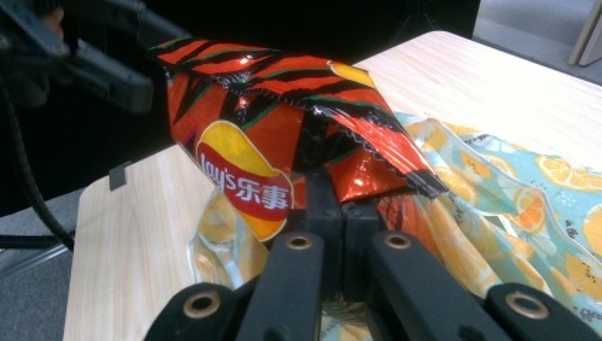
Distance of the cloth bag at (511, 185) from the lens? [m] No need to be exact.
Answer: approx. 0.25m
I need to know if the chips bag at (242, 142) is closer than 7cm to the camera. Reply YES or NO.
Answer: NO
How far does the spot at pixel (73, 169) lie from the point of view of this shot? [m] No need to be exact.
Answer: approx. 1.17m
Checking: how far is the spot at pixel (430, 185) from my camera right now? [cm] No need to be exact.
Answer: approx. 8cm
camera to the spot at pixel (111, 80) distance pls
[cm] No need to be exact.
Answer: approx. 17cm
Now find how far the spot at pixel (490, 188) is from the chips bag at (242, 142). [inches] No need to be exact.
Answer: approx. 9in
